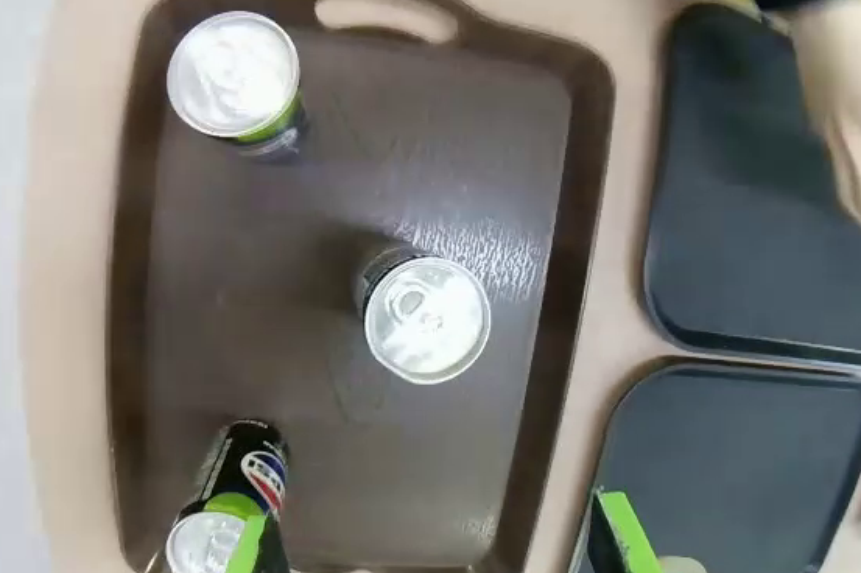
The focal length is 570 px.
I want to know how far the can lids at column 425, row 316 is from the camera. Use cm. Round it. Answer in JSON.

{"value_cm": 22}

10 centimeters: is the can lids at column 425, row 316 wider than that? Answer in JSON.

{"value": false}

